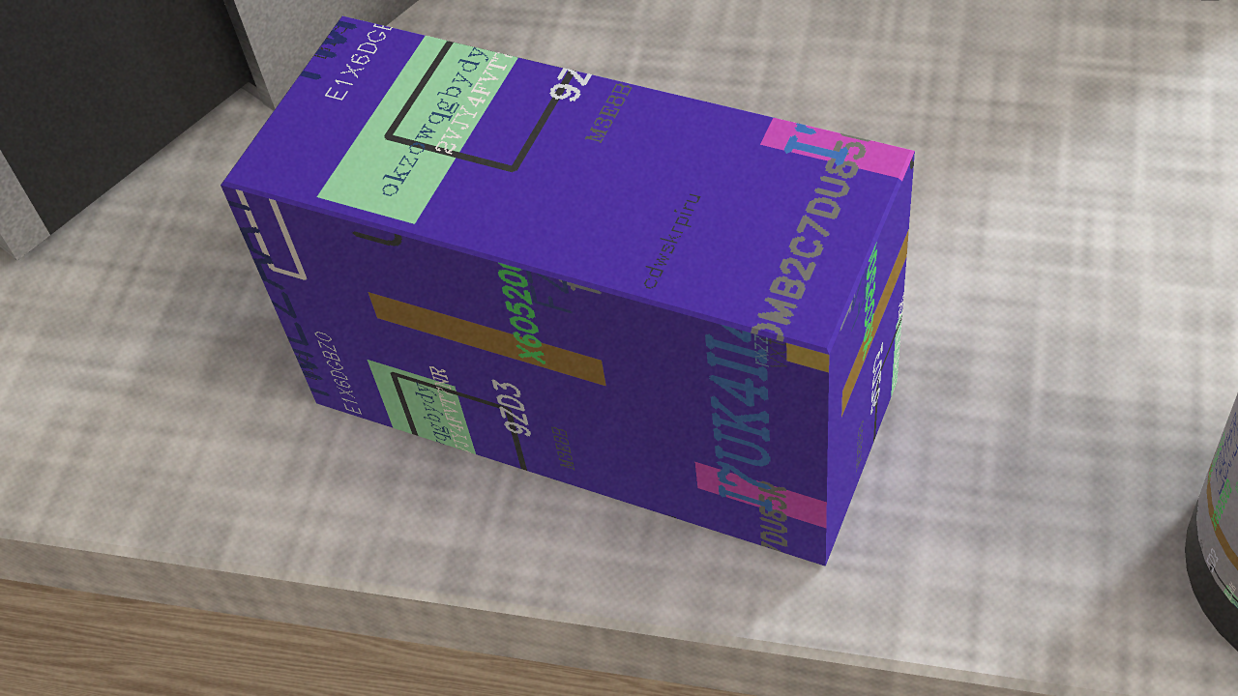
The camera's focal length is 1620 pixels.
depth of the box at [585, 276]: 339 millimetres
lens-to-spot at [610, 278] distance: 338 millimetres
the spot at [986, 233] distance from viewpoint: 451 millimetres
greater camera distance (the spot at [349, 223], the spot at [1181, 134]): The spot at [1181, 134]
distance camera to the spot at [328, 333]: 402 millimetres
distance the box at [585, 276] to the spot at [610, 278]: 5 millimetres
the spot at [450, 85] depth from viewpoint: 376 millimetres
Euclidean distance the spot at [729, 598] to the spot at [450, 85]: 139 millimetres
